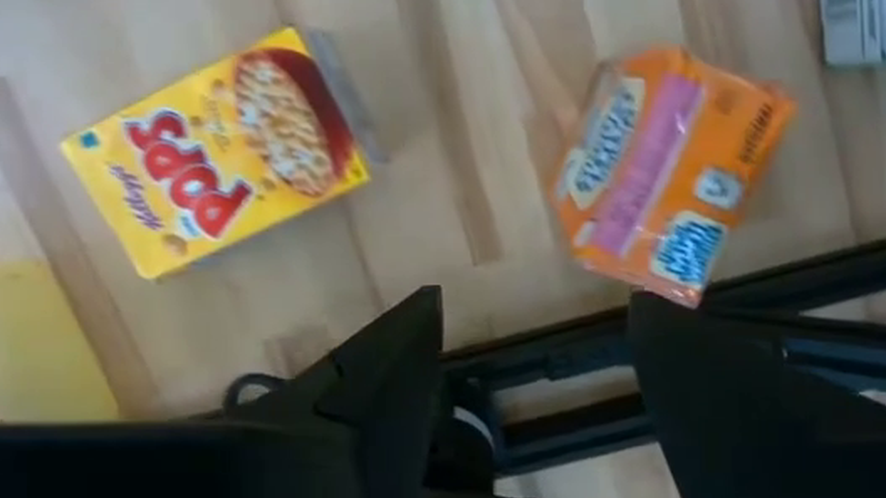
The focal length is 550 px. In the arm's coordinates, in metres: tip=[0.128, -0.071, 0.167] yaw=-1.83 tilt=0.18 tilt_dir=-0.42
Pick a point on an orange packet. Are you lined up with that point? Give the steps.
Orange packet: at (672, 173)
Spot straight below the gripper: (499, 196)
Error right in the image ≈ 0.044 m
Error up in the image ≈ 0.023 m
Image right, in the arm's axes = (cos(yaw), sin(yaw)) = (cos(-1.83), sin(-1.83)) = (-0.256, -0.967)
Image up, in the arm's axes = (-sin(yaw), cos(yaw)) = (0.967, -0.256)
Move = error right × image right + error up × image up = 0.044 × (-0.256, -0.967) + 0.023 × (0.967, -0.256) = (0.011, -0.048) m
Goal = tip + move = (0.128, -0.071) + (0.011, -0.048) = (0.139, -0.119) m
Length of the move = √(0.011² + (-0.048)²) = 0.049 m
Lined up (within 0.02 m)? 0.049 ≥ 0.02, so no
